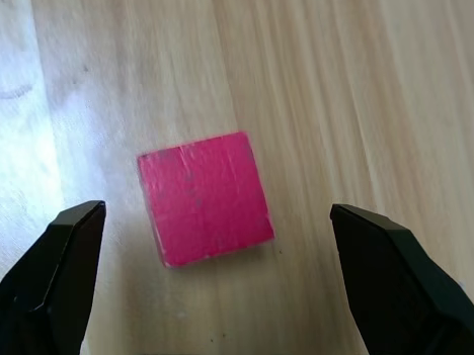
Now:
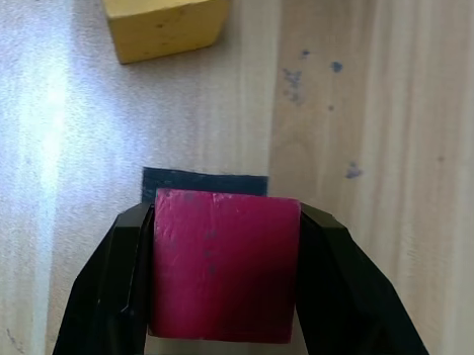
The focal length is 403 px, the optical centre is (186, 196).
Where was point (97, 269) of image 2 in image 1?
on the gripper
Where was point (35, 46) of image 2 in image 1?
out of view
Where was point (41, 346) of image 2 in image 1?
[27, 0]
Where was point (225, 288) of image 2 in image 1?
moved
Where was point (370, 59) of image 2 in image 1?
out of view
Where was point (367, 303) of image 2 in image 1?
on the gripper
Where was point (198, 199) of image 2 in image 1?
moved
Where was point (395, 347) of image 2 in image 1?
on the gripper
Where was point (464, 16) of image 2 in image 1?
out of view
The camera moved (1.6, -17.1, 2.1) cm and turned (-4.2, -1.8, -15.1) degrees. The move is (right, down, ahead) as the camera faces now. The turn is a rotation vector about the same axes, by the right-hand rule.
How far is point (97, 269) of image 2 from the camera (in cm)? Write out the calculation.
In image 1: it moves with the camera, so can't triangulate
Depth by eye ~ 9.3 cm
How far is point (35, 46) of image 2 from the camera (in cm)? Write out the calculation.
In image 1: out of view, so can't triangulate
Depth by eye ~ 15.1 cm
